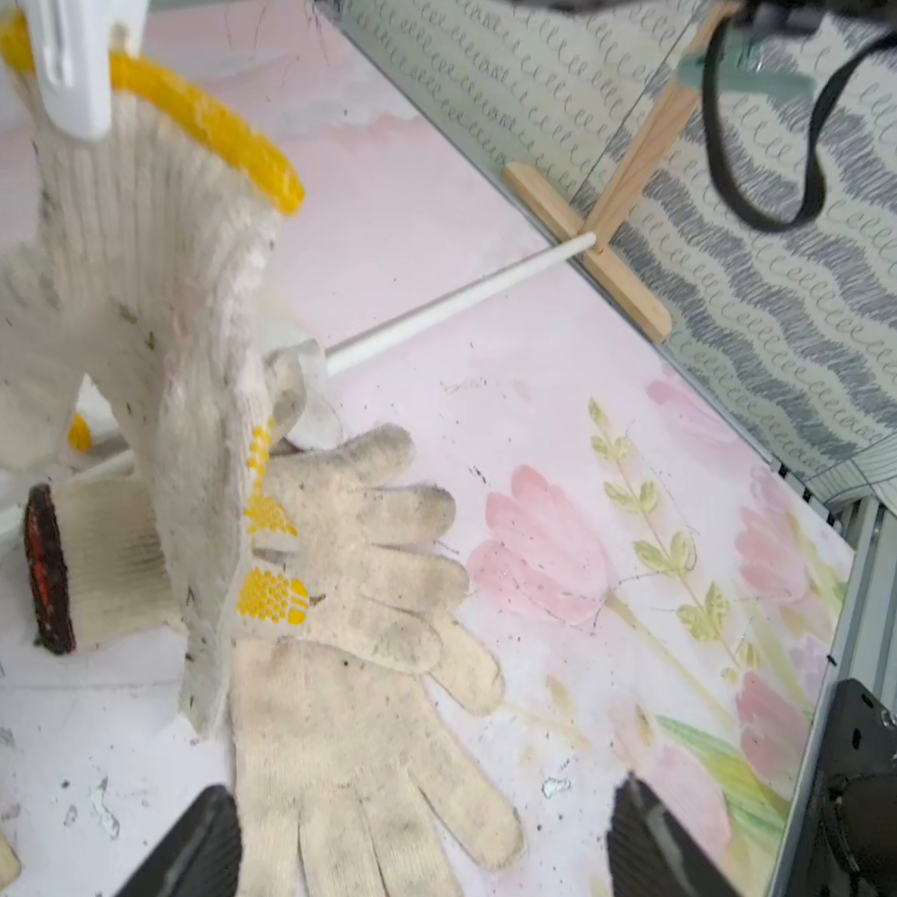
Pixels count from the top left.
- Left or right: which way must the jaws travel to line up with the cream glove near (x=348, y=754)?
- Left.
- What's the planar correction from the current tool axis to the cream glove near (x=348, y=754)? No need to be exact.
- 36 mm left, 156 mm down.
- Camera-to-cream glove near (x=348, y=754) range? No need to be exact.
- 292 mm.
